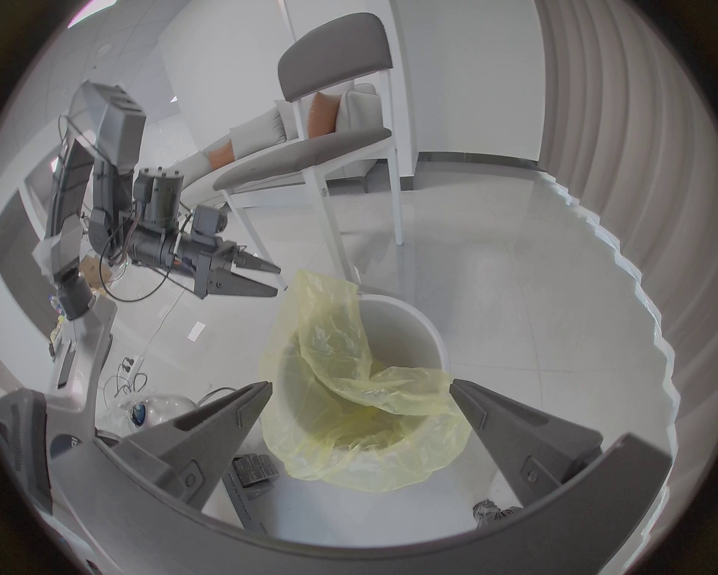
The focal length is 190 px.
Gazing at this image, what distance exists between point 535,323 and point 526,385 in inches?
7.53

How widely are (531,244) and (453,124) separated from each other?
133.2 centimetres

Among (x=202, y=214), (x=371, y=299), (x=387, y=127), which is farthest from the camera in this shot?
(x=387, y=127)

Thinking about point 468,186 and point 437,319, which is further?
point 468,186

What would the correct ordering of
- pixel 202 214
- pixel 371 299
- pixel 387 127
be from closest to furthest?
1. pixel 202 214
2. pixel 371 299
3. pixel 387 127

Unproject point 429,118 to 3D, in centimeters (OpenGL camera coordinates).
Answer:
(60.3, 144.1, -125.3)

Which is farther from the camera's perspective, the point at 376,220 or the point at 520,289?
the point at 376,220

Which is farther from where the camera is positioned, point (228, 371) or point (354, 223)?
point (354, 223)

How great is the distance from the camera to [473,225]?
2.580 ft

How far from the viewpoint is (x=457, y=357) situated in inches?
17.24

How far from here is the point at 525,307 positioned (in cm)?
47.2

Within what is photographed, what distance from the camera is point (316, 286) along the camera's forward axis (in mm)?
289

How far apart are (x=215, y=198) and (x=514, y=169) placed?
291.2 cm

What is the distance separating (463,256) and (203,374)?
1026mm

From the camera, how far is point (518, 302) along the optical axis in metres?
0.491

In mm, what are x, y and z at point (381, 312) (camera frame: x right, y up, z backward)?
(39, -40, -319)

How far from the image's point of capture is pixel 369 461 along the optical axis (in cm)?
15.7

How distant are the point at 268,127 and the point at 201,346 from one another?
6.257ft

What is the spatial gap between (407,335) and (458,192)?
113.3 centimetres

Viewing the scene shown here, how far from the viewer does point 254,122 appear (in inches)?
53.85

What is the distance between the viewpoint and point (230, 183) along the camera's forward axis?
0.374 metres

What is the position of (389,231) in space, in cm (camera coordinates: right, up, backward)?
(14.4, 26.3, -86.4)

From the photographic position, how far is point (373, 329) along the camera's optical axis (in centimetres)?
36.3
